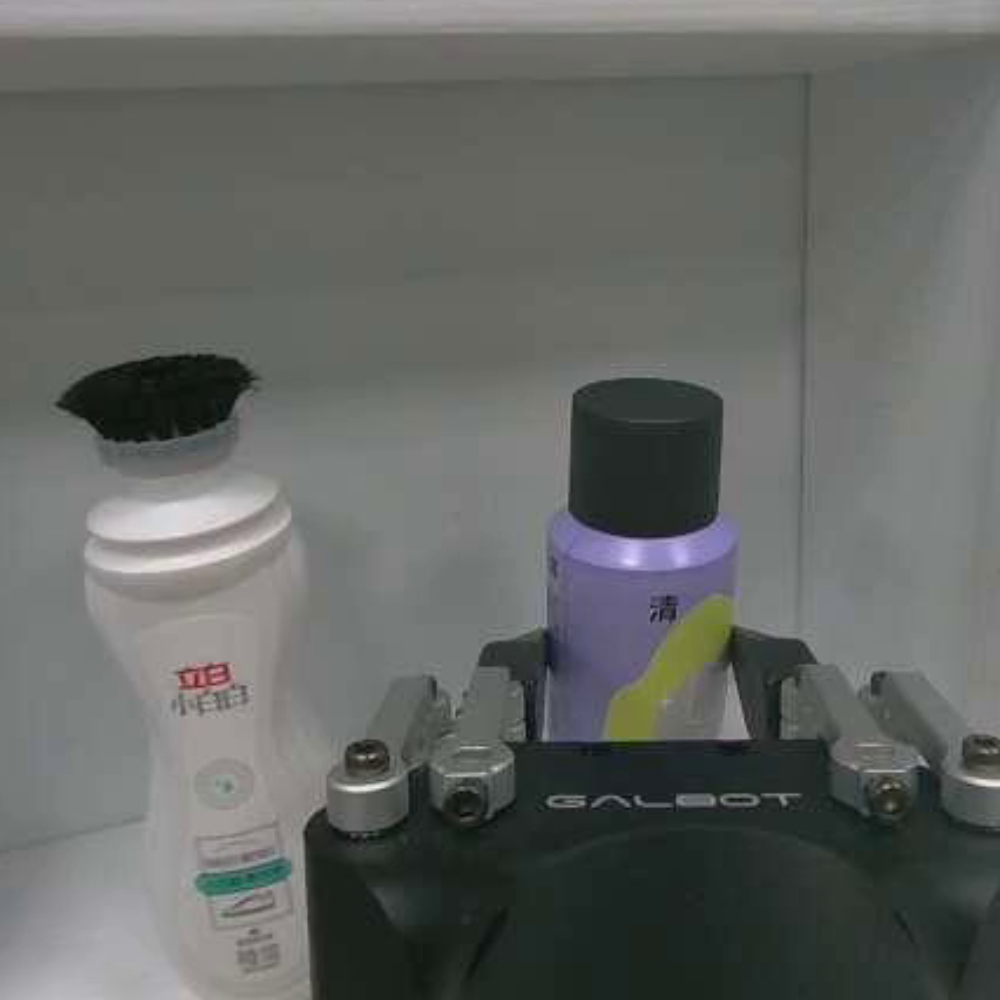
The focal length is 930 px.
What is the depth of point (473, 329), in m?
0.27
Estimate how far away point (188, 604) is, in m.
0.17
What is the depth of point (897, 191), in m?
0.24
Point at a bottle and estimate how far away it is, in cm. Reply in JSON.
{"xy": [642, 541], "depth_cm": 18.5}
